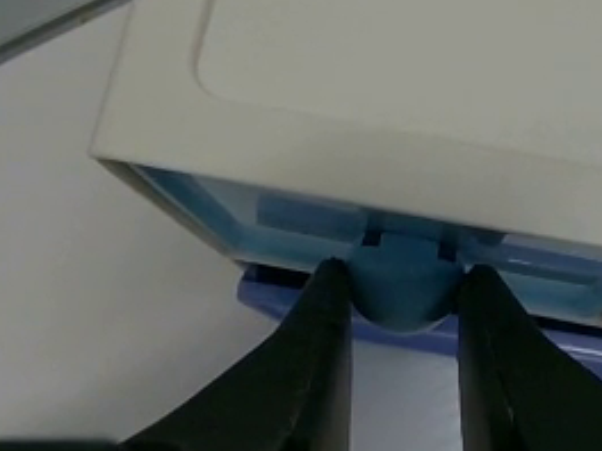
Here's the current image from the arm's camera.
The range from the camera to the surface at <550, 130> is 10.7 cm.
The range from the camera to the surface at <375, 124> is 10.9 cm.
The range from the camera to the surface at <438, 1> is 11.1 cm.
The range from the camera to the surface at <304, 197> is 11.1 cm.
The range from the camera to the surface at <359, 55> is 11.1 cm.
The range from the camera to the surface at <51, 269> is 27.9 cm.
